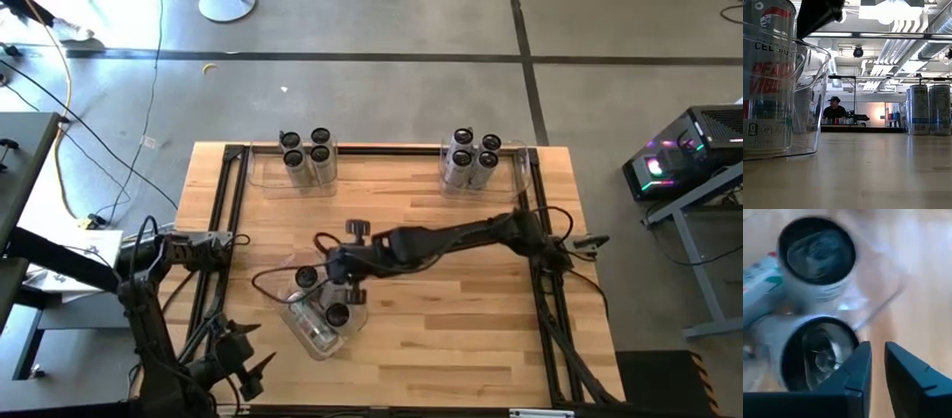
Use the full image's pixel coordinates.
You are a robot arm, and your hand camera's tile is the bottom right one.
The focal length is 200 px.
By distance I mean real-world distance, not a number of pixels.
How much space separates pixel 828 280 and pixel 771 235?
21.9 centimetres

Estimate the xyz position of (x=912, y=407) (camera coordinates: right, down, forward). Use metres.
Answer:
(0.021, 0.030, 0.064)

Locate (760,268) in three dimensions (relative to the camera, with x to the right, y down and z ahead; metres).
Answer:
(-0.097, -0.051, 0.235)

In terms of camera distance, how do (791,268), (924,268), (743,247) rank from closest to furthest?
(791,268)
(743,247)
(924,268)

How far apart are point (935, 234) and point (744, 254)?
1.103ft

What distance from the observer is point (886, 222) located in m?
0.369

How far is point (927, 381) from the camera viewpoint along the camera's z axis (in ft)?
0.203

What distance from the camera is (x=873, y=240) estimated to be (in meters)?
0.352

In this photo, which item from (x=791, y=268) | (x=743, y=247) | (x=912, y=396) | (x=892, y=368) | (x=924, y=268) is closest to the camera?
(x=912, y=396)

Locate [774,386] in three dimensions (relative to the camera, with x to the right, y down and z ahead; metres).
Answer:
(-0.089, 0.091, 0.257)

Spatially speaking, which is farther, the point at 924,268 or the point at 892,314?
the point at 924,268

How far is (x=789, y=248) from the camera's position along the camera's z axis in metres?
0.145

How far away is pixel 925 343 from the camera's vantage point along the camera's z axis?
1.034 feet

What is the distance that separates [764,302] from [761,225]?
0.149 meters

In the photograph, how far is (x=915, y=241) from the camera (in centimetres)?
37.0

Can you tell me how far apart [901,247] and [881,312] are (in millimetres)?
132

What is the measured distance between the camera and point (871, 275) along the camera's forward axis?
33.2 cm

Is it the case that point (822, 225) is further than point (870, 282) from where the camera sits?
No

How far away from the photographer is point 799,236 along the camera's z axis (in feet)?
0.488

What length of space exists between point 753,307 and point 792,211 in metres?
0.192

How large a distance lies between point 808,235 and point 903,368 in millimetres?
120

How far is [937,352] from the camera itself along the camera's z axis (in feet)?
1.033

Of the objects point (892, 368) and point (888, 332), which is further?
point (888, 332)
